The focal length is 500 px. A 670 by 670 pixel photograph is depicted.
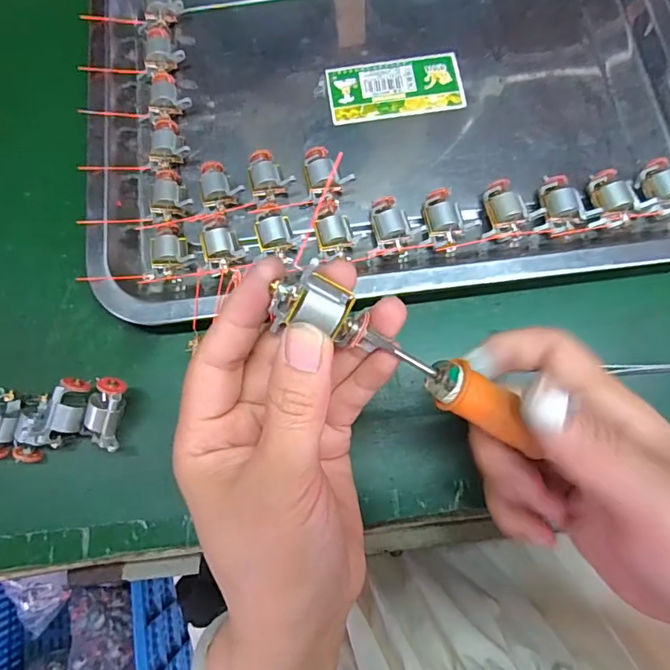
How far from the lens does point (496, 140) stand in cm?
29.1

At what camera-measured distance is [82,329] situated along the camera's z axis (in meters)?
0.272

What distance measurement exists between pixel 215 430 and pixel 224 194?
0.149 metres

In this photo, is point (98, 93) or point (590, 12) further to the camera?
point (590, 12)

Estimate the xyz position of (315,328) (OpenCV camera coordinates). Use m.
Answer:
(-0.006, -0.002, 0.156)

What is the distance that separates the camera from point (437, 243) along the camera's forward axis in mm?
269

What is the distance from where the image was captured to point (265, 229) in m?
0.266

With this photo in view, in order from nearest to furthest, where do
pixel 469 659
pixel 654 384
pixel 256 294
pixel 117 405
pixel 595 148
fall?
pixel 256 294 < pixel 117 405 < pixel 654 384 < pixel 595 148 < pixel 469 659

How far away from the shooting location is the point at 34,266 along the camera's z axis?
0.282 metres

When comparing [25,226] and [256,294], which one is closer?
[256,294]

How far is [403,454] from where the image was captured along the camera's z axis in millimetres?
252

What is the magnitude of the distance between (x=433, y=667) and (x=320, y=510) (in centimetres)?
25.3

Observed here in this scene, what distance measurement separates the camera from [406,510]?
24.5 cm

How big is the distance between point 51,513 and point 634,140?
37.7 centimetres

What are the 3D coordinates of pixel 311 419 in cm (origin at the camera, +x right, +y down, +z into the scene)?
(-0.8, 2.6, 15.8)

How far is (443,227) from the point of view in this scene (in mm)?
265

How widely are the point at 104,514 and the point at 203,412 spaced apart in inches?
4.70

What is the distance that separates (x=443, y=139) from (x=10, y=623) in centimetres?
109.2

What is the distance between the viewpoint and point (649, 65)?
301 mm

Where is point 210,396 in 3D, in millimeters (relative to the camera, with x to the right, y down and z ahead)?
(-43, 21, 171)

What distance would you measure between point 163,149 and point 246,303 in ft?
0.551

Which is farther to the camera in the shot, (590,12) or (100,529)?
(590,12)

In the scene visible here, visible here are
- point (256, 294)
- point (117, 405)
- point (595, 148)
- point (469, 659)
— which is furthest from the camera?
point (469, 659)
